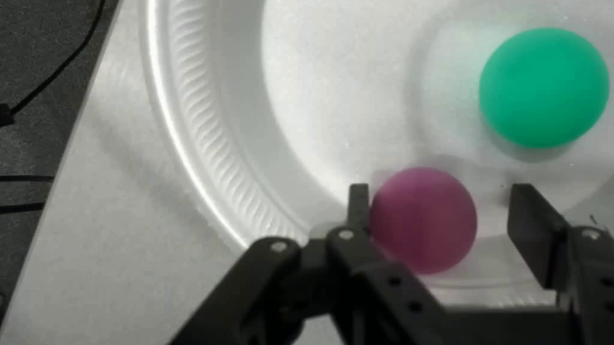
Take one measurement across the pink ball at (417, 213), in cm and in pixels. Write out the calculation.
True size ≈ 4.1 cm
Edges: (382, 185), (467, 252)
Size in the image = sqrt((467 - 382)^2 + (252 - 185)^2) = 108 px
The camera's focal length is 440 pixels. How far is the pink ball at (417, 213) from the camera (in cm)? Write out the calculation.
Depth = focal length * true size / size in the image = 440 * 4.1 / 108 = 16.7 cm
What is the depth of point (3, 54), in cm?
101.0
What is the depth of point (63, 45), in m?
0.988
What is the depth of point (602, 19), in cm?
15.7
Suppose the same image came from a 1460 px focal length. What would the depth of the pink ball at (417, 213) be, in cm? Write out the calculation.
Depth = focal length * true size / size in the image = 1460 * 4.1 / 108 = 55.4 cm
